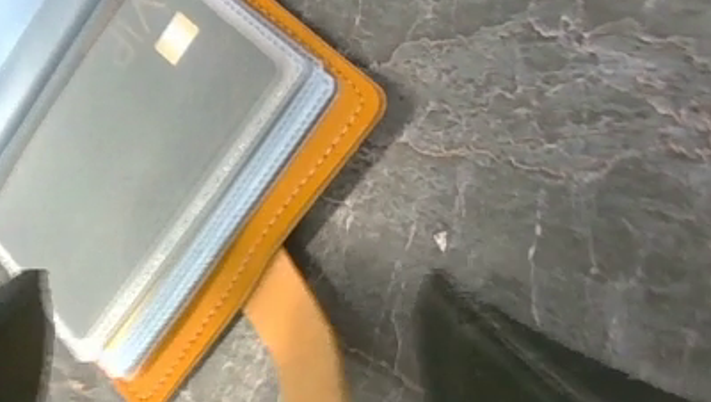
1. What's the distance from my viewpoint to point (393, 290)?
Roughly 0.178 m.
2. Find how much deeper point (683, 169) is than point (441, 299) in this image.
By about 0.024 m.
3. Compute the depth of point (311, 273) in camera coordinates.
Close to 0.184 m.
4. Measure point (93, 274) to point (441, 299), straight line.
Approximately 0.097 m.
5. depth of point (215, 216)
0.178 m.
6. How far is point (93, 274) from where the picture was taken?
That's 0.189 m.
7. Say the depth of point (189, 104).
That's 0.181 m.
